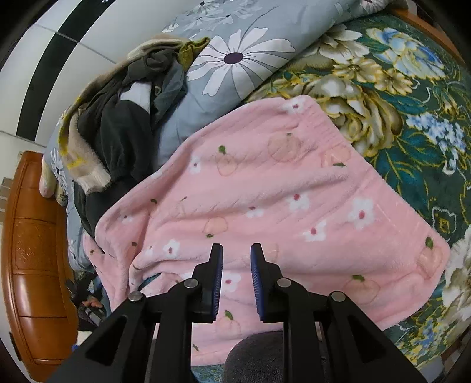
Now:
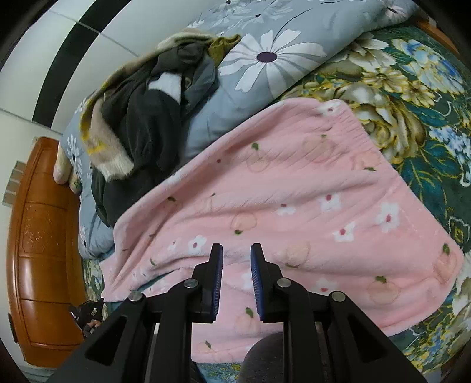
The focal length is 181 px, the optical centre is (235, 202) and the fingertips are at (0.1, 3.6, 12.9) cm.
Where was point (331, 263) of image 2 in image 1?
[302, 264]
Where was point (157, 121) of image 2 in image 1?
[128, 133]
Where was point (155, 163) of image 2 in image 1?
[129, 174]
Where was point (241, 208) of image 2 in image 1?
[211, 212]
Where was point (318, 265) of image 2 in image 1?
[288, 266]
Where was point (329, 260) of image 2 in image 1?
[299, 261]
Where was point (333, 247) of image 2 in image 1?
[304, 247]
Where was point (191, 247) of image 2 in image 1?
[167, 252]
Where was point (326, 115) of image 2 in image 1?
[292, 112]
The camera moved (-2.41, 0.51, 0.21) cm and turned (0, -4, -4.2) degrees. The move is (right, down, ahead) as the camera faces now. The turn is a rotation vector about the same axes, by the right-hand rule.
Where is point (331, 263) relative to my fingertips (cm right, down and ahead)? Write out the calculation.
In image 1: (302, 264)
Lens distortion: too large to triangulate
Depth: about 15.5 cm
Right of the camera: about 9.6 cm
Down from the camera: about 6.1 cm
From the fingertips = (right, down, depth) - fingertips = (9.6, 6.1, 15.5) - (0.1, 3.6, 12.9) = (9.5, 2.5, 2.6) cm
Would the fingertips close on that exact spot? no
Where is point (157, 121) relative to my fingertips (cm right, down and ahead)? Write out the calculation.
In image 1: (128, 133)
Lens distortion: too large to triangulate
Depth: about 27.0 cm
Right of the camera: about -13.4 cm
Down from the camera: about -14.0 cm
From the fingertips = (right, down, depth) - fingertips = (-13.4, -14.0, 27.0) - (0.1, 3.6, 12.9) = (-13.5, -17.6, 14.1) cm
Would the fingertips close on that exact spot? no
